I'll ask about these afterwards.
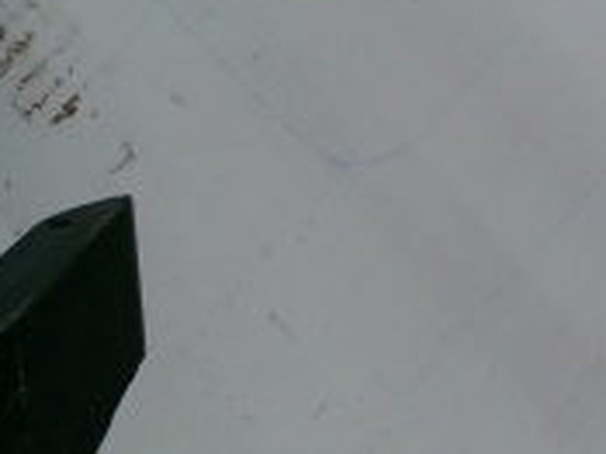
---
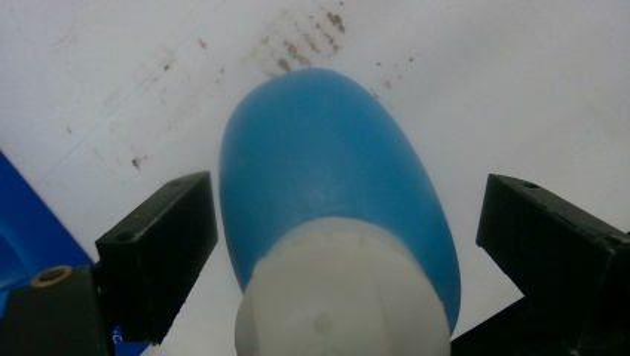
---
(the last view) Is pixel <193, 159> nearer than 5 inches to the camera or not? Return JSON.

{"result": false}

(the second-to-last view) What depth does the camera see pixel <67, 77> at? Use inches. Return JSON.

{"result_in": 13.0}

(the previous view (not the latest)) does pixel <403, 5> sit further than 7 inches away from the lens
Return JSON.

{"result": true}

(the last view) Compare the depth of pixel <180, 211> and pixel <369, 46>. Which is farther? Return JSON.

{"result": "pixel <369, 46>"}

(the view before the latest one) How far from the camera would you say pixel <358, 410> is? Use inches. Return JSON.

{"result_in": 12.7}

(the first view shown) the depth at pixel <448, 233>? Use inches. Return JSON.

{"result_in": 12.8}

